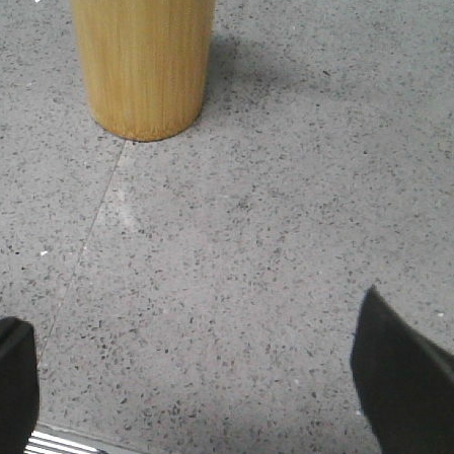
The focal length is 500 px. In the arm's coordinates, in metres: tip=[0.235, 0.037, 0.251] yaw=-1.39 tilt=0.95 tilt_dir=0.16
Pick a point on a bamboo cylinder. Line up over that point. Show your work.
Bamboo cylinder: pixel (143, 30)
Spot straight below the gripper: (190, 448)
Gap right in the picture ≈ -0.021 m
Gap up in the picture ≈ 0.180 m
Picture right, in the arm's axes = (cos(yaw), sin(yaw)) = (cos(-1.39), sin(-1.39)) = (0.180, -0.984)
Picture up, in the arm's axes = (-sin(yaw), cos(yaw)) = (0.984, 0.180)
Move = gap right × picture right + gap up × picture up = -0.021 × (0.180, -0.984) + 0.180 × (0.984, 0.180) = (0.173, 0.053) m
Target = tip + move = (0.235, 0.037) + (0.173, 0.053) = (0.408, 0.090) m
Distance to move = √(0.173² + 0.053²) = 0.181 m
Already lined up (within 0.02 m)? 0.181 ≥ 0.02, so no
